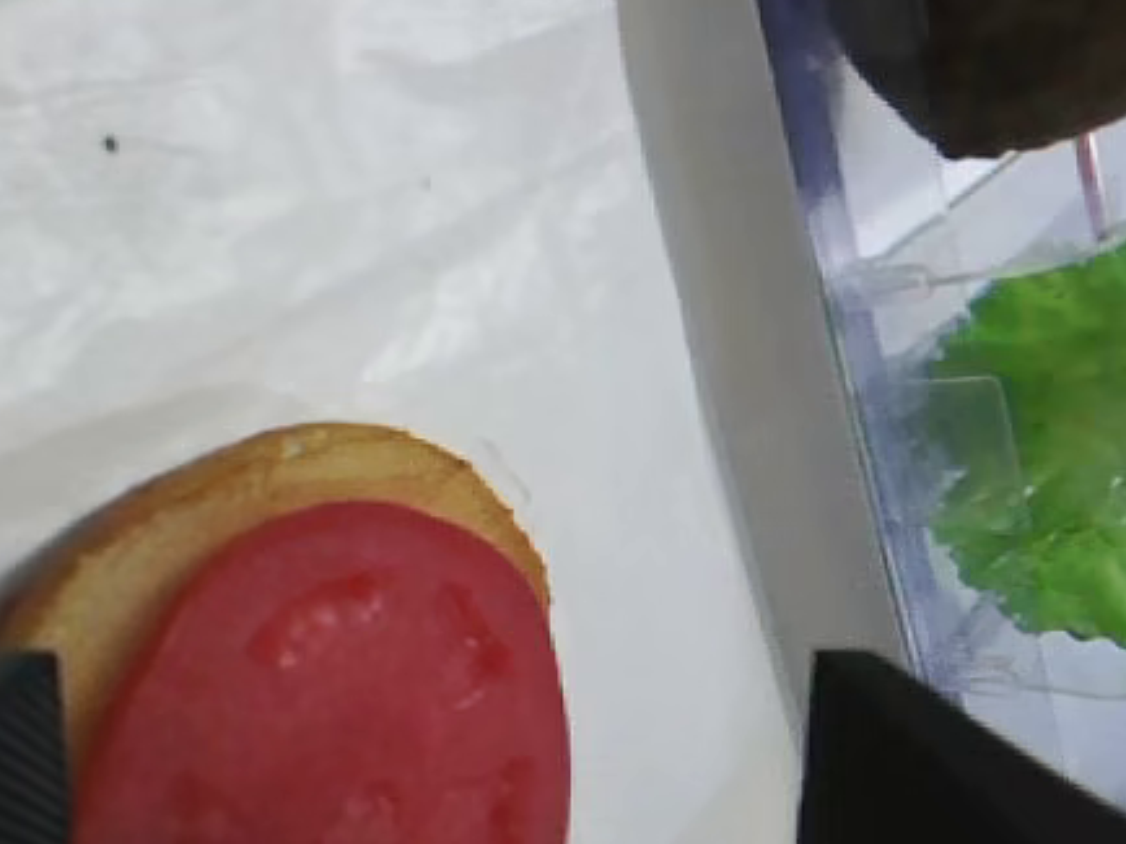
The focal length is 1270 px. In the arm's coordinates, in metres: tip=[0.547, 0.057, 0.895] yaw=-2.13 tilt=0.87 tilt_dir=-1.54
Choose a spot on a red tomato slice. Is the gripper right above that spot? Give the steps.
Red tomato slice: pixel (323, 803)
Going straight down, the gripper lands at: (205, 703)
Offset right in the image ≈ 0.018 m
Offset up in the image ≈ -0.014 m
Image right, in the arm's axes = (cos(yaw), sin(yaw)) = (cos(-2.13), sin(-2.13)) = (-0.531, -0.848)
Image up, in the arm's axes = (-sin(yaw), cos(yaw)) = (0.848, -0.531)
Move = offset right × image right + offset up × image up = 0.018 × (-0.531, -0.848) + (-0.014) × (0.848, -0.531) = (-0.021, -0.008) m
Target = tip + move = (0.547, 0.057) + (-0.021, -0.008) = (0.526, 0.049) m
Distance to move = √((-0.021)² + (-0.008)²) = 0.022 m
Lined up (within 0.02 m)? 0.022 ≥ 0.02, so no
